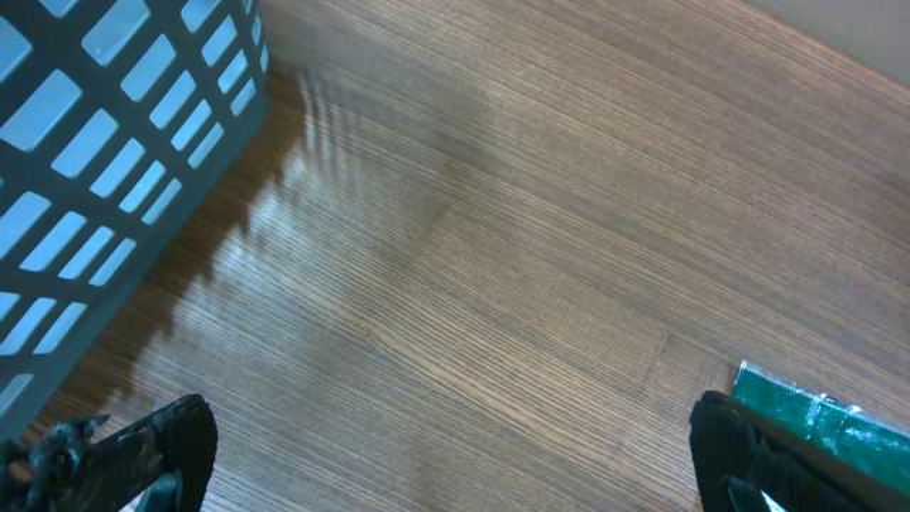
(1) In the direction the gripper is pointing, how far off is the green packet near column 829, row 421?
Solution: Approximately 145 millimeters.
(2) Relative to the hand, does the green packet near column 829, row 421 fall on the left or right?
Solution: My answer: right.
